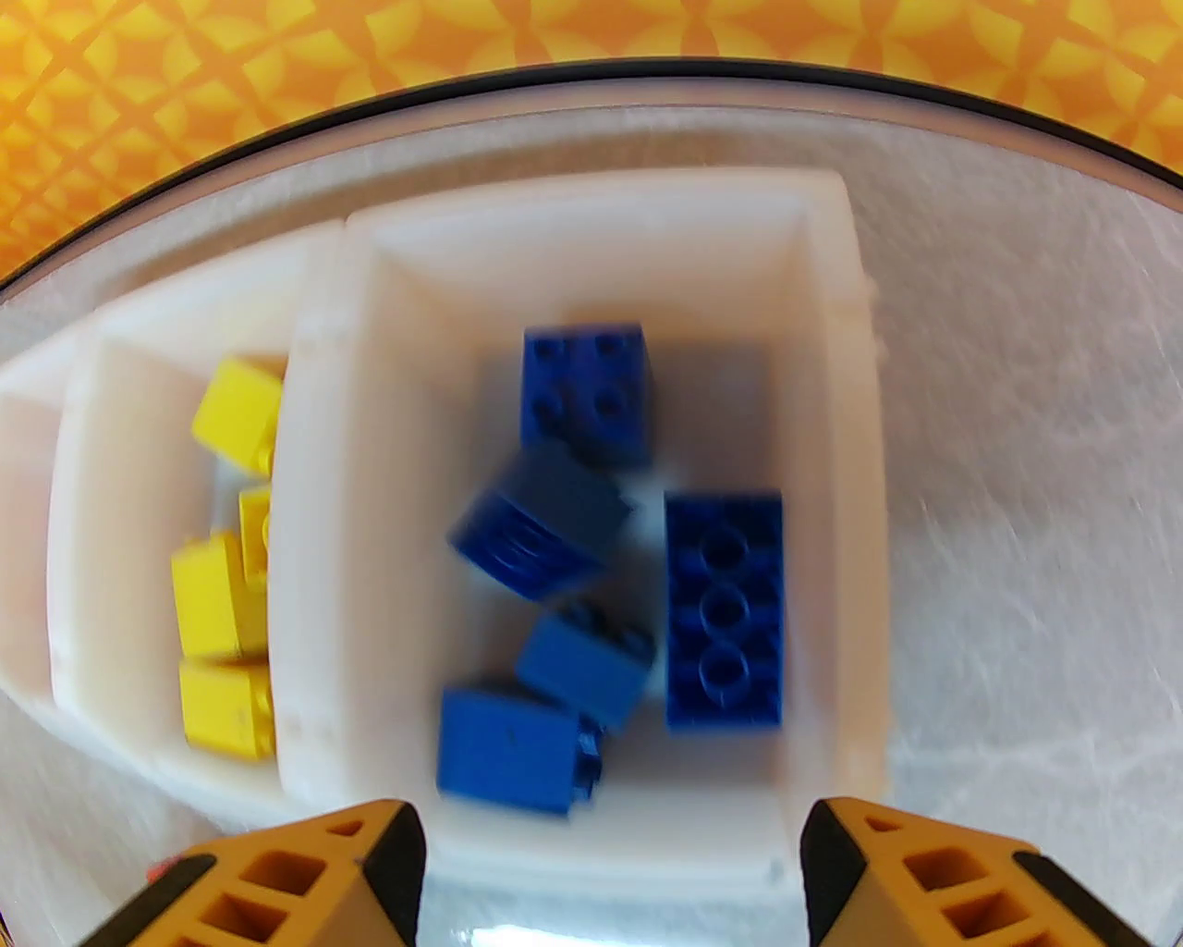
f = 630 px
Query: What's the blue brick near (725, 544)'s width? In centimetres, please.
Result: 3.1 cm or so.
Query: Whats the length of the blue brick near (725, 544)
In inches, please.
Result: Roughly 2.4 in at its longest.
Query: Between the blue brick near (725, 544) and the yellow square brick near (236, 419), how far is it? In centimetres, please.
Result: My estimate is 16.5 cm.
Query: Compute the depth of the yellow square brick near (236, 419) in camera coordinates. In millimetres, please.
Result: 185 mm from the camera.
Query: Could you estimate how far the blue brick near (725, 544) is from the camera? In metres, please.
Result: Depth: 0.163 m.
